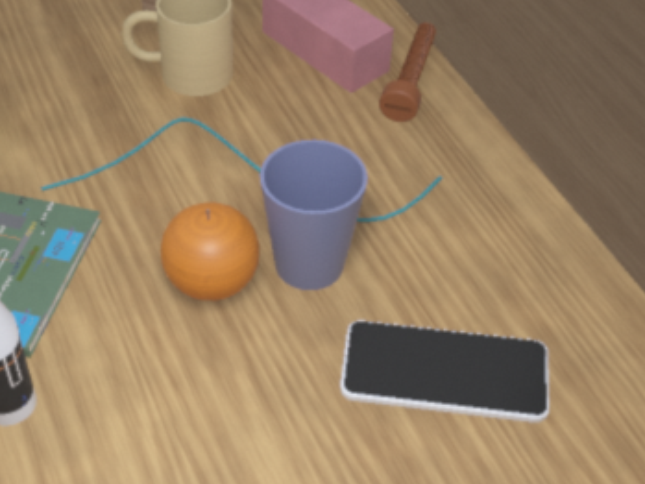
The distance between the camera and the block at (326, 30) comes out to 108 cm.
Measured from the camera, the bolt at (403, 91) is 104 cm away.
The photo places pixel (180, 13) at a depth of 109 cm.
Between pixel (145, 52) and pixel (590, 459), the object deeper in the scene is pixel (145, 52).
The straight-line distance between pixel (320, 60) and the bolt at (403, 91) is 11 cm.
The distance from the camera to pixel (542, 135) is 234 cm.
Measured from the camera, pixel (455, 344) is 87 cm away.
